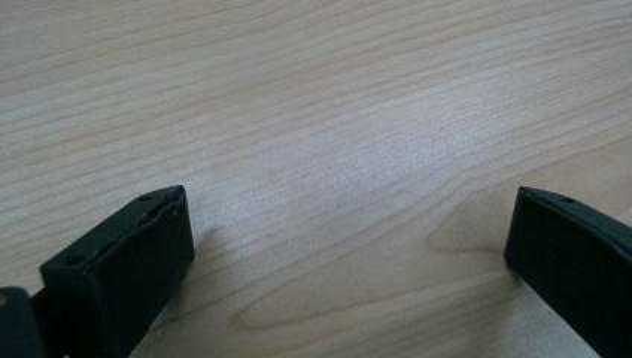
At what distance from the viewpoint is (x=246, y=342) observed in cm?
8.9

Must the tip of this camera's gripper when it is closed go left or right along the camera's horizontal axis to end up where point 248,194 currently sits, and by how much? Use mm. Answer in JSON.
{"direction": "left", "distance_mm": 33}

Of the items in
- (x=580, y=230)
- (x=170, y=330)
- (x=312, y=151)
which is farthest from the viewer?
(x=312, y=151)

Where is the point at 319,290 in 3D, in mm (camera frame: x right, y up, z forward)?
(2, -33, 94)

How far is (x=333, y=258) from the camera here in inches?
3.87

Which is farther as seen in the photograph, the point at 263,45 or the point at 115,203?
the point at 263,45

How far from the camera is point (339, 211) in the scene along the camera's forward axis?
0.105 meters

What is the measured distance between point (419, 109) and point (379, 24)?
0.155 feet

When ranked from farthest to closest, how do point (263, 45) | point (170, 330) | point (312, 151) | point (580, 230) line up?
point (263, 45), point (312, 151), point (170, 330), point (580, 230)

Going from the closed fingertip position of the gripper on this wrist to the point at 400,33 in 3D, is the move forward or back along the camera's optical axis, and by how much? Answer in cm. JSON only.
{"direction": "forward", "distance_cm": 2.6}

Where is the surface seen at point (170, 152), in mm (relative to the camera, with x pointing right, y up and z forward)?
(-51, 9, 114)

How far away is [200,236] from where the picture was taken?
0.102 m

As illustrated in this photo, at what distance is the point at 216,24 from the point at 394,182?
104 mm

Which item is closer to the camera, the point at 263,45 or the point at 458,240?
the point at 458,240

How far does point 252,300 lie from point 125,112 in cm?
8.6

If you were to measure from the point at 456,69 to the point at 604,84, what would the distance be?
0.187 feet

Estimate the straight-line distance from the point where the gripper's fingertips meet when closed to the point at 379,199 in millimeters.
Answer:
12

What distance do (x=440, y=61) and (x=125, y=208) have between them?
0.408 feet

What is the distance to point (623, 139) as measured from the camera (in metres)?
0.116

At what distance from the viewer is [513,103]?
123 millimetres

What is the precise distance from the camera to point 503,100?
124 mm

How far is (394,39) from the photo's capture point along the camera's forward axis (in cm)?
13.8

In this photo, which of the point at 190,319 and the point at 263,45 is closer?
the point at 190,319

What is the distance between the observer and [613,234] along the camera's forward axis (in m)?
0.060

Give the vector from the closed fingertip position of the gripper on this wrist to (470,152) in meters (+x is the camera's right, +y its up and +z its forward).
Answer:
(0.045, 0.016, 0.002)

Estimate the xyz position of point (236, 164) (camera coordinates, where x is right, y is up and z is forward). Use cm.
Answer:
(-2.7, 0.5, 11.2)

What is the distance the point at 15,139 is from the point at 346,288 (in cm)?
12.9
